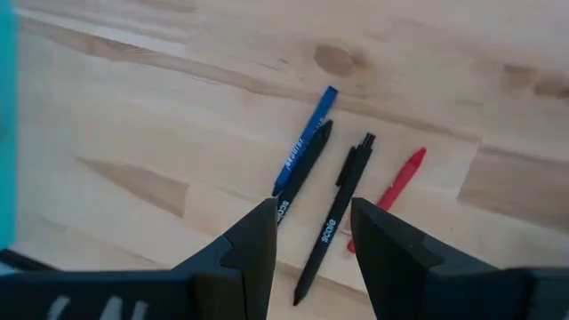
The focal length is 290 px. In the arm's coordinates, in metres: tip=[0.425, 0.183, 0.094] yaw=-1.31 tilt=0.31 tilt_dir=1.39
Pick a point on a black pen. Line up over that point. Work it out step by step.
Black pen: at (358, 155)
Going straight down, the gripper lands at: (343, 157)
Error right in the image ≈ 0.010 m
Error up in the image ≈ 0.003 m
Image right, in the arm's axes = (cos(yaw), sin(yaw)) = (cos(-1.31), sin(-1.31)) = (0.258, -0.966)
Image up, in the arm's axes = (-sin(yaw), cos(yaw)) = (0.966, 0.258)
Move = error right · image right + error up · image up = 0.010 · (0.258, -0.966) + 0.003 · (0.966, 0.258) = (0.005, -0.009) m
Target = tip + move = (0.425, 0.183) + (0.005, -0.009) = (0.430, 0.174) m
Length of the move = √(0.005² + (-0.009)²) = 0.010 m
Lined up before moving (within 0.02 m)? 0.010 < 0.02, so yes
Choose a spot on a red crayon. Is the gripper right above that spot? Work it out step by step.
Red crayon: at (412, 165)
Going straight down, the gripper lands at: (343, 157)
Error right in the image ≈ 0.044 m
Error up in the image ≈ -0.003 m
Image right, in the arm's axes = (cos(yaw), sin(yaw)) = (cos(-1.31), sin(-1.31)) = (0.258, -0.966)
Image up, in the arm's axes = (-sin(yaw), cos(yaw)) = (0.966, 0.258)
Move = error right · image right + error up · image up = 0.044 · (0.258, -0.966) + (-0.003) · (0.966, 0.258) = (0.008, -0.043) m
Target = tip + move = (0.425, 0.183) + (0.008, -0.043) = (0.433, 0.140) m
Length of the move = √(0.008² + (-0.043)²) = 0.044 m
Lined up (within 0.02 m)? 0.044 ≥ 0.02, so no
